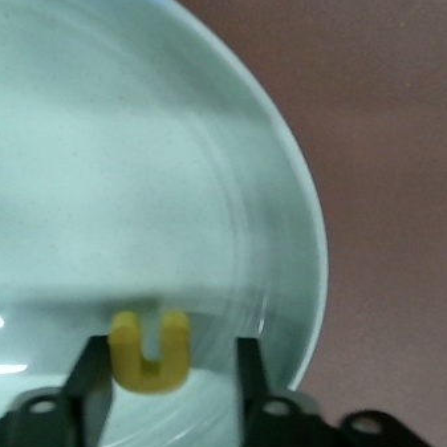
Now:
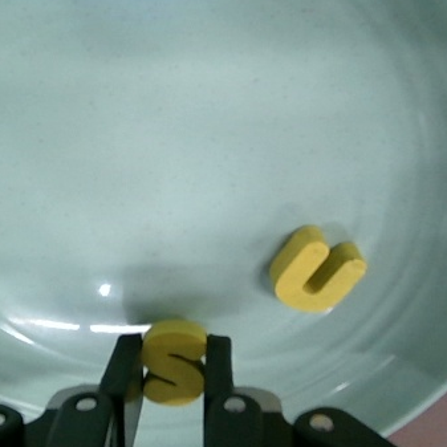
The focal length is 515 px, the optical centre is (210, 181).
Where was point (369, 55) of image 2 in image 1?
[180, 144]
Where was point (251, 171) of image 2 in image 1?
[71, 235]
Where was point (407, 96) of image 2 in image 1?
[215, 183]
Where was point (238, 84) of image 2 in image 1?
[59, 155]
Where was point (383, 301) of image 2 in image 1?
[198, 367]
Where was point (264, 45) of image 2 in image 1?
[84, 124]
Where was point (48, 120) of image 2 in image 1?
out of view
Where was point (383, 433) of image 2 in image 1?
out of view
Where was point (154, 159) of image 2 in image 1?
out of view
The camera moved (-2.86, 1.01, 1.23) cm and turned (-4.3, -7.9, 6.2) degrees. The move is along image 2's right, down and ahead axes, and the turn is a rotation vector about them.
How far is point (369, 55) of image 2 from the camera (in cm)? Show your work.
In image 1: (180, 144)
Lens distortion: small
Corrected for the turn = (180, 144) rotated by (4.3, 7.9, -6.2) degrees = (245, 104)
Disparity in x = 245 - 369 = -124 px
Pixels from centre = 245 - 210 = 35 px
Depth = (focal length * move right - pixels from centre * move ahead) / disparity = (515 * (-2.86) - 35 * 1.23) / (-124) = (-1472.9 - 43.05) / (-124) = -1515.95 / (-124) = 12.2 cm
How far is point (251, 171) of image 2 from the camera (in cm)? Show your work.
In image 1: (71, 235)
Lens distortion: small
Corrected for the turn = (71, 235) rotated by (4.3, 7.9, -6.2) degrees = (150, 206)
Disparity in x = 150 - 251 = -101 px
Pixels from centre = 150 - 210 = -60 px
Depth = (focal length * move right - pixels from centre * move ahead) / disparity = (515 * (-2.86) - (-60) * 1.23) / (-101) = (-1472.9 - (-73.8)) / (-101) = -1399.1 / (-101) = 13.9 cm
